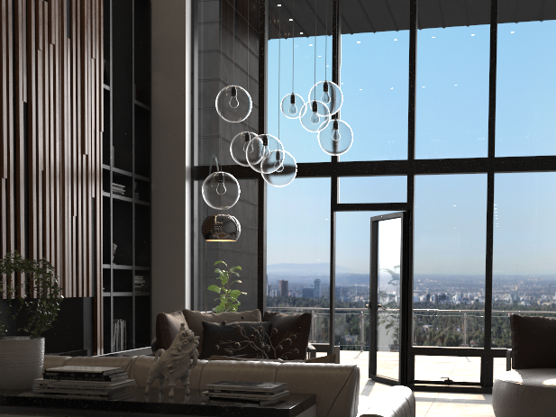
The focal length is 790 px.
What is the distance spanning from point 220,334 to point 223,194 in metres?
2.62

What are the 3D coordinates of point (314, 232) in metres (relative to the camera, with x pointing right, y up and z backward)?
(0.41, -0.28, -9.07)

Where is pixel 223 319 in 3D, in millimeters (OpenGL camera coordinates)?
(-531, -1068, -7567)

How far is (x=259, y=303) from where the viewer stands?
29.7 ft

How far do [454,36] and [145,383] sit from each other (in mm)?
6612

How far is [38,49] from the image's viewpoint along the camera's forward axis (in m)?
6.98

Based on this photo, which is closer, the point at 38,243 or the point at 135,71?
the point at 38,243

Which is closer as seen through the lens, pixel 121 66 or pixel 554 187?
pixel 554 187

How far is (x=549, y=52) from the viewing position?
8.55 meters

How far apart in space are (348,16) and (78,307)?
4.41 metres

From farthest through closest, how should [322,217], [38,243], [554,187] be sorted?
[322,217], [554,187], [38,243]

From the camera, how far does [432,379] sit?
8.51 m

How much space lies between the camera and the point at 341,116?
911 centimetres

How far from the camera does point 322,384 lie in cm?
309

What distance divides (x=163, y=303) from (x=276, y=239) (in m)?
1.51

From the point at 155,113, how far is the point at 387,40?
2.76 m

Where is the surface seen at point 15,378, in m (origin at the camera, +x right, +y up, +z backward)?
(-1.05, -0.68, -3.14)

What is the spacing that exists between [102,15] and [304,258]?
3.29 meters

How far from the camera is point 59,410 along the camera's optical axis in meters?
2.94

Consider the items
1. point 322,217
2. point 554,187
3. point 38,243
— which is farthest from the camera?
point 322,217

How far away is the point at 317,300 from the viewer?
8.98m

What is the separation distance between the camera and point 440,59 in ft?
29.1

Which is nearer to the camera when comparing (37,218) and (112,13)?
(37,218)
